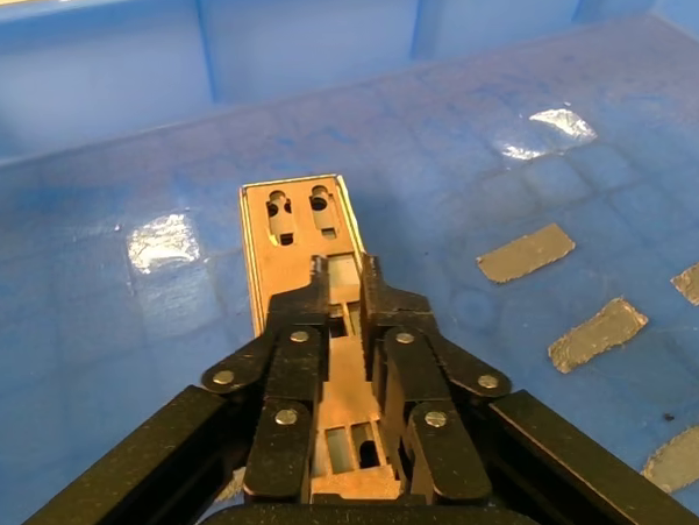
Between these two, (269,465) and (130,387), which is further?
(130,387)

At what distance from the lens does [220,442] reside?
0.097 metres

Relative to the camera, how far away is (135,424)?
0.171 metres

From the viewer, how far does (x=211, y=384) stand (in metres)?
0.104

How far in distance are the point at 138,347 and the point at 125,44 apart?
143 millimetres

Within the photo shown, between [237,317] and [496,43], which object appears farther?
[496,43]

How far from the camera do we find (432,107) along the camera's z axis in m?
0.289

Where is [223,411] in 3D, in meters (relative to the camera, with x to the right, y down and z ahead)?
(-0.025, 0.029, 0.098)

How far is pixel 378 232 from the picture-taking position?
231 mm

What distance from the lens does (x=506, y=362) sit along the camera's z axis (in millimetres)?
194

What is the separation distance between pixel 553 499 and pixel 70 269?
0.199 metres

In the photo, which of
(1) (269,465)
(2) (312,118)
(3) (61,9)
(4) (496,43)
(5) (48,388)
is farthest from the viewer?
(4) (496,43)

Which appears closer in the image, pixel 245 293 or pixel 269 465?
pixel 269 465

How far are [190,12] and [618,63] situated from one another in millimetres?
260

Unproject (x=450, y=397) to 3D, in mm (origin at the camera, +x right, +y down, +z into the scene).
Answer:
(20, 27, 100)

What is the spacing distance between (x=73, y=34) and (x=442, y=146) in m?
0.183

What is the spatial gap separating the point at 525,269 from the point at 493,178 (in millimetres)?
56

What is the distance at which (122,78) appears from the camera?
9.49 inches

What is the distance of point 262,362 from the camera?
11.3 cm

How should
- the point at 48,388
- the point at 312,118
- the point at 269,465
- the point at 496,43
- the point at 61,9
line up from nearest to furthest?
the point at 269,465
the point at 48,388
the point at 61,9
the point at 312,118
the point at 496,43

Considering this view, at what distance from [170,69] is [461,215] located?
16.0 cm

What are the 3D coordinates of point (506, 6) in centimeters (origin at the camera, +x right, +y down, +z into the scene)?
(9.4, -15.5, 31.1)

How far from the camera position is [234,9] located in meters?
0.242
